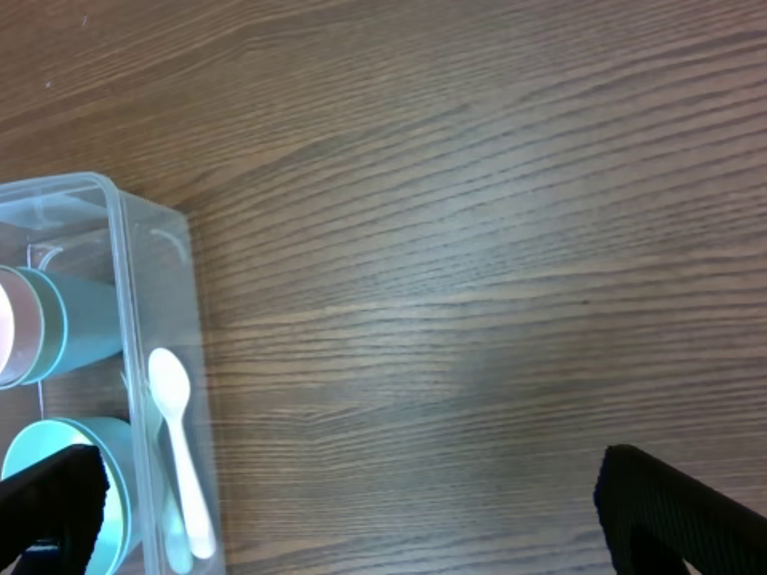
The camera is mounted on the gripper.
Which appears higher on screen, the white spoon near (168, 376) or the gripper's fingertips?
the white spoon near (168, 376)

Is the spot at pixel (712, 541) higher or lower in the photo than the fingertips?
lower

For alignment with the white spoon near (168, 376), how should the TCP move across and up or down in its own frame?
0.130 m to the left and 0.147 m down

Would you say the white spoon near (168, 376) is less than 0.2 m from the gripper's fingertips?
no

